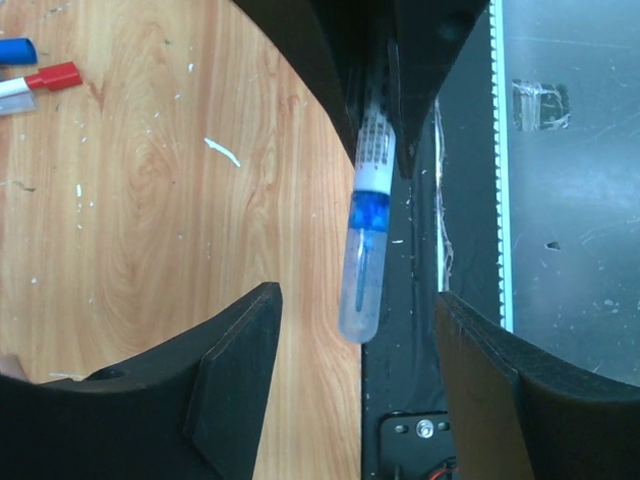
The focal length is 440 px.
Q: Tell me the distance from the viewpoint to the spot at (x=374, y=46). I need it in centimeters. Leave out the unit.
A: 12.5
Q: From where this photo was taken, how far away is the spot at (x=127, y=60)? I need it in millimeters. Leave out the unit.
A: 348
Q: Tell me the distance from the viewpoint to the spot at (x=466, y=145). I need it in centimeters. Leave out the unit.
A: 37.0
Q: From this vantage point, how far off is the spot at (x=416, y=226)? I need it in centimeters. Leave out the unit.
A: 36.0
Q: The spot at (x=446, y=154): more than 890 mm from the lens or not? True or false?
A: False
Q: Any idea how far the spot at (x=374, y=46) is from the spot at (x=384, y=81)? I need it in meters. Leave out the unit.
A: 0.011
